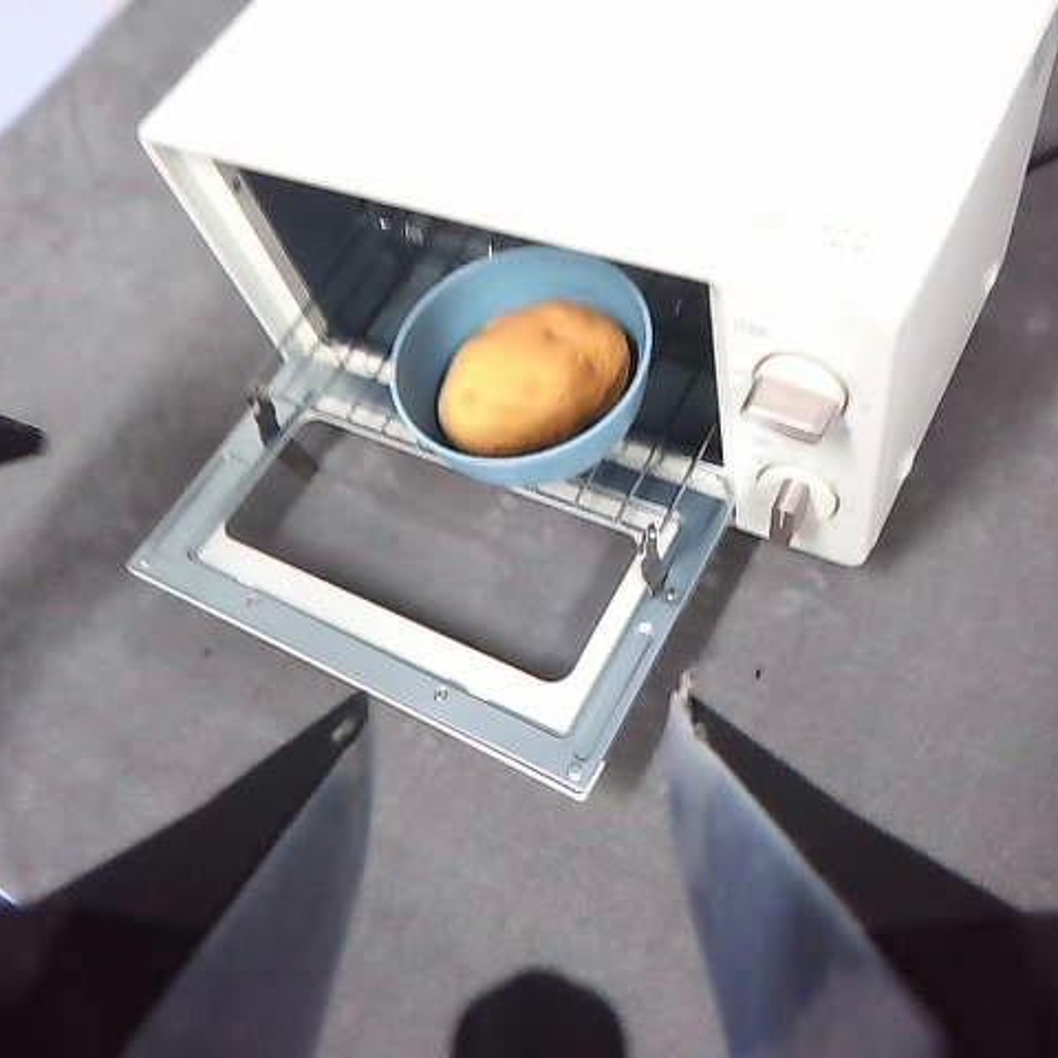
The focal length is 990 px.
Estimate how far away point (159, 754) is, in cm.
53.3
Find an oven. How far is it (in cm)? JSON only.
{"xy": [682, 111], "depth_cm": 39.4}
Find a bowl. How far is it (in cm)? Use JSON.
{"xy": [422, 362], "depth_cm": 47.4}
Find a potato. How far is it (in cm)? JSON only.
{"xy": [536, 375], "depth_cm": 43.2}
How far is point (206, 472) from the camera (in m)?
0.57
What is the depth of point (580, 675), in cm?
46.3
